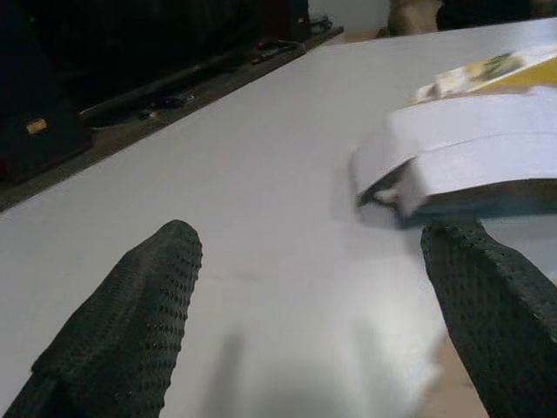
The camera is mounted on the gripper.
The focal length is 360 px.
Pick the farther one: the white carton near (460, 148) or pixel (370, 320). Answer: the white carton near (460, 148)
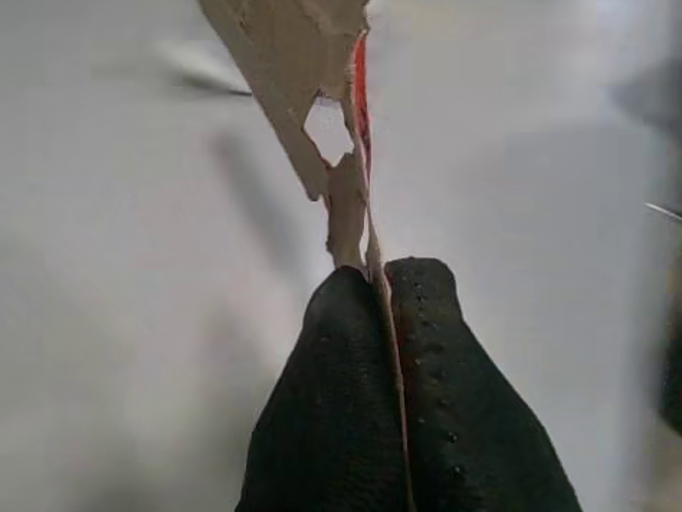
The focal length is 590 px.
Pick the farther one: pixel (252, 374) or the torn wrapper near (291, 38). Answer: pixel (252, 374)
